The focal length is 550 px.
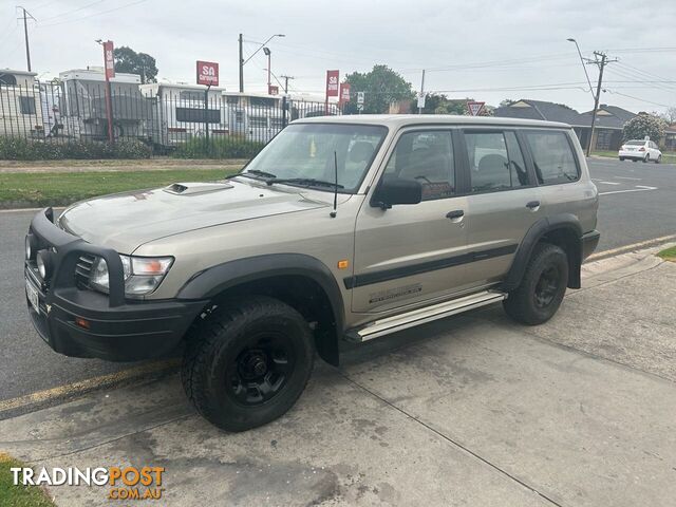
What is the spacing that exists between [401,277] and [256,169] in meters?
1.48

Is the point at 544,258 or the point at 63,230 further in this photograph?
the point at 544,258

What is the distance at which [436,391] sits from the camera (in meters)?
3.73

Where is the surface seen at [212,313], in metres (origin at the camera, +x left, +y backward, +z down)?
(0.69, -3.00, 0.33)

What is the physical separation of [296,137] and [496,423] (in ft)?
8.43

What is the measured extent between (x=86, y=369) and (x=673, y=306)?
5.66 m

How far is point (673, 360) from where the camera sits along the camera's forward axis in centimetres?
443

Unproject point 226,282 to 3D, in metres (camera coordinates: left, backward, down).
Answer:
(0.58, -2.84, 0.15)

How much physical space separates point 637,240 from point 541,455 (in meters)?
7.68

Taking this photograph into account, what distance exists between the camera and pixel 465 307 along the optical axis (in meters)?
4.22

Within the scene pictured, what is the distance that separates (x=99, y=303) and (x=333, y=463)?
1457 millimetres

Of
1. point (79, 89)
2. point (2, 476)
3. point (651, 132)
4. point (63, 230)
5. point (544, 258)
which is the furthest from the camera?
point (651, 132)

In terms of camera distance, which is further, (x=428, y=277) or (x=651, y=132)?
(x=651, y=132)

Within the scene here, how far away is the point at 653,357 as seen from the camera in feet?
14.7

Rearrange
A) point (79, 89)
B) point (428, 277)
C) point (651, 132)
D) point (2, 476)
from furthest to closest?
1. point (651, 132)
2. point (79, 89)
3. point (428, 277)
4. point (2, 476)

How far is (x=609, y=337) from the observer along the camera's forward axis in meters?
4.88

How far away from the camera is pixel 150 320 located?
269cm

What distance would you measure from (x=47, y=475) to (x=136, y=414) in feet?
2.23

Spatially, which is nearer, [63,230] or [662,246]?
[63,230]

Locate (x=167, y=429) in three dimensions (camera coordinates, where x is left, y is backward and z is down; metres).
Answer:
(0.99, -3.15, 1.02)

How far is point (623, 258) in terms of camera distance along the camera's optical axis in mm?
7961

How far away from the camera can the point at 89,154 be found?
55.0 feet

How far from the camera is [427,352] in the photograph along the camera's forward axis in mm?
4371
